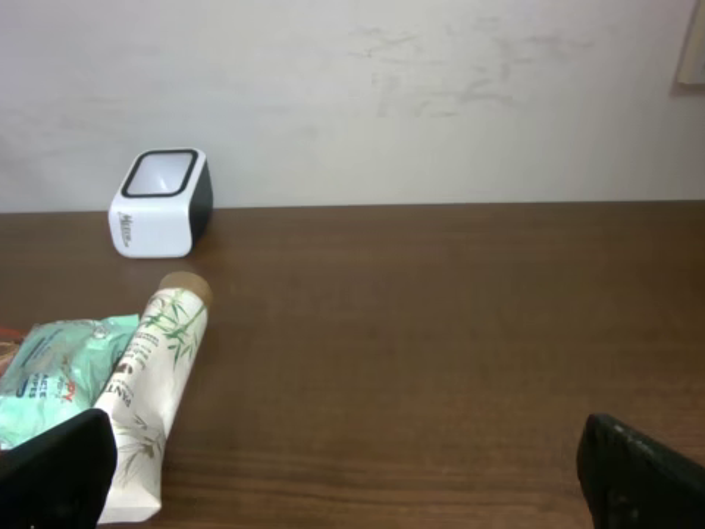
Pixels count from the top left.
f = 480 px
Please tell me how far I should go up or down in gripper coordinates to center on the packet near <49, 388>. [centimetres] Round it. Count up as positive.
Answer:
-12
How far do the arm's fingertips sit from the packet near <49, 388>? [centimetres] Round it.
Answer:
27
